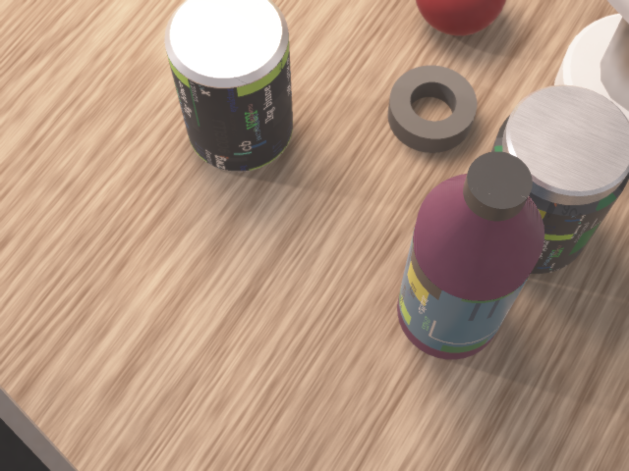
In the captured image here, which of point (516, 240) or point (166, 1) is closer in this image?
point (516, 240)

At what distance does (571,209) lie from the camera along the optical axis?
0.492m

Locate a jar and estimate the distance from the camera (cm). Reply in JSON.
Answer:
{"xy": [568, 164], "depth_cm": 48.4}

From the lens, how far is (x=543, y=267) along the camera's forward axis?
56.2 cm

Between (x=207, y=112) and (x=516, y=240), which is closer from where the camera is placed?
(x=516, y=240)

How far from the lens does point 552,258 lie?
21.63 inches

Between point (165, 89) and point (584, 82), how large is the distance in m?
0.292

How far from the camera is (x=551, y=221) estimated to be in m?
0.502

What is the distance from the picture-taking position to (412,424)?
53.7cm

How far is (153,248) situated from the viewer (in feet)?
1.925

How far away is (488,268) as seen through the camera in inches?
17.12

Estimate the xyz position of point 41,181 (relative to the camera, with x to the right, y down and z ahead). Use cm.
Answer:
(-18.7, -3.7, 60.8)

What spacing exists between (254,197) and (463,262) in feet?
0.675

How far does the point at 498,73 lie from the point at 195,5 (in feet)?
0.769

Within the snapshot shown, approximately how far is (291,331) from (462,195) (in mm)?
179

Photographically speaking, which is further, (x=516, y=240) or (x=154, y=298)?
(x=154, y=298)

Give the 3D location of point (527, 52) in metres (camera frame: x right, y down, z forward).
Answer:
(0.156, -0.135, 0.651)

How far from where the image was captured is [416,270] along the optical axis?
1.562 feet
